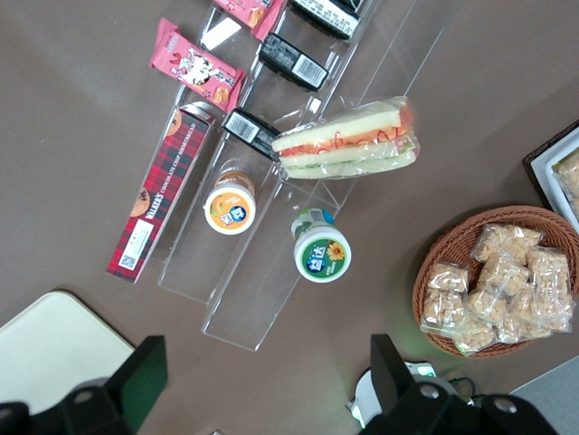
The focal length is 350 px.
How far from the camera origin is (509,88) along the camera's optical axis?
0.520 metres

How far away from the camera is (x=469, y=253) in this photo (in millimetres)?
583

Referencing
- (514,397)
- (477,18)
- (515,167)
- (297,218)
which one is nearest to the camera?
(514,397)

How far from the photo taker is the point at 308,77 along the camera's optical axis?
0.361m

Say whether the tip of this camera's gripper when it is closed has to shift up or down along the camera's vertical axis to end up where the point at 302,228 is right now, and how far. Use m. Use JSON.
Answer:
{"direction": "up", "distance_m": 0.042}

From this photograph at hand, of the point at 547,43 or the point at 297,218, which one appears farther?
the point at 547,43

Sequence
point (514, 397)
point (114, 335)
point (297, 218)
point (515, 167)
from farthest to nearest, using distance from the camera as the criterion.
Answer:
point (114, 335) → point (515, 167) → point (297, 218) → point (514, 397)

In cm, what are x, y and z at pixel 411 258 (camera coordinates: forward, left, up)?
(61.0, -20.6, -7.1)

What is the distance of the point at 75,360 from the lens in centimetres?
62.9

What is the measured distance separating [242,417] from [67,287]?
0.421 meters

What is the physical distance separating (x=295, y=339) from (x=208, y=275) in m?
0.206

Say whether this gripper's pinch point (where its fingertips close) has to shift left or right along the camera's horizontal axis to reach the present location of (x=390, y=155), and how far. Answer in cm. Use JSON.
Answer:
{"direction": "right", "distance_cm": 9.0}

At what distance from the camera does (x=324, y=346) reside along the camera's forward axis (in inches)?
26.08

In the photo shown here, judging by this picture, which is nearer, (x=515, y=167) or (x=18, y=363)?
(x=515, y=167)

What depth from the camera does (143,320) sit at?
2.015ft

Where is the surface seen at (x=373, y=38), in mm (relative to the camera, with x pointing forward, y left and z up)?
(485, -111, 251)

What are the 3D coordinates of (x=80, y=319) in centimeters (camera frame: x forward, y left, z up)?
(60.1, 37.1, -17.6)

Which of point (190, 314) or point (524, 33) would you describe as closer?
point (524, 33)

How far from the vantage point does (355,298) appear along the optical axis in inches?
24.83

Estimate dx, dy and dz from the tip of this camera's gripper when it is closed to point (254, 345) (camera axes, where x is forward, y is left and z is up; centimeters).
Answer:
(49.5, 6.3, -18.5)

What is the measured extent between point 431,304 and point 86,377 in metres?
0.636

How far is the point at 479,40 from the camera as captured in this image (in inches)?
19.47

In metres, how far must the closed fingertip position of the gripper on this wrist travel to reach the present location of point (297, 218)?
0.249

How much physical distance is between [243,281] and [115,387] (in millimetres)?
500

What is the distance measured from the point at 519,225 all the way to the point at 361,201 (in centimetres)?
27.1

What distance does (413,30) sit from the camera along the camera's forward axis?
0.484 metres

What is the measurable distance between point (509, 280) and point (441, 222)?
0.136 metres
